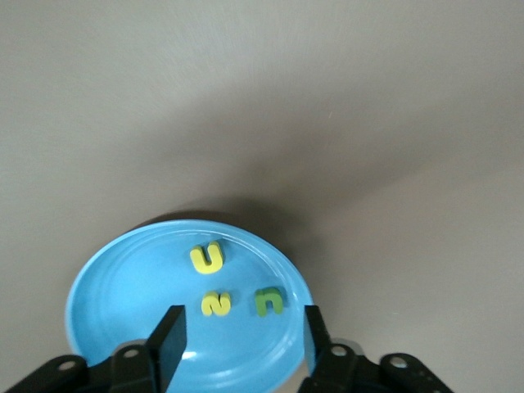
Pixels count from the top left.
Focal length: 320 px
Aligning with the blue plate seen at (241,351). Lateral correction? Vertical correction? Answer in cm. Left 1.2 centimeters, then down 9.4 centimeters
